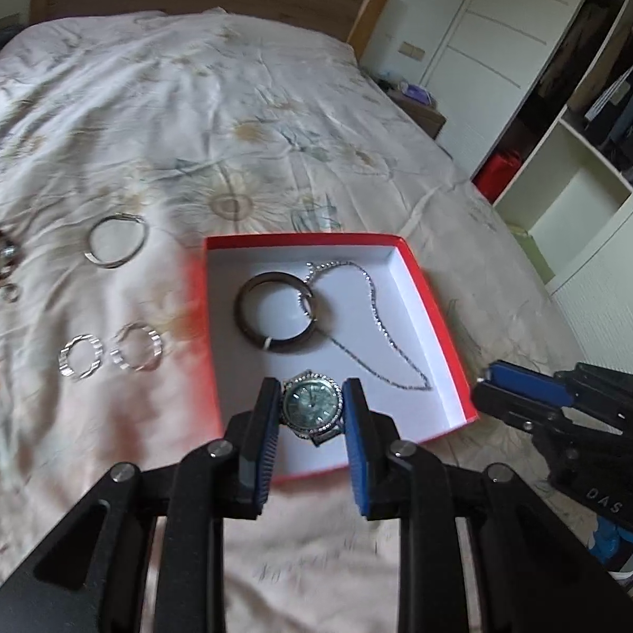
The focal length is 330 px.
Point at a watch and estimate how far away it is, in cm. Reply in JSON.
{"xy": [312, 407], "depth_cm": 11.3}
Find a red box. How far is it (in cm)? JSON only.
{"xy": [438, 337], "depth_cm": 29.3}
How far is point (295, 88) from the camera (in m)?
0.706
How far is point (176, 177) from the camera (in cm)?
34.8
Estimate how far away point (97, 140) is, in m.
0.349
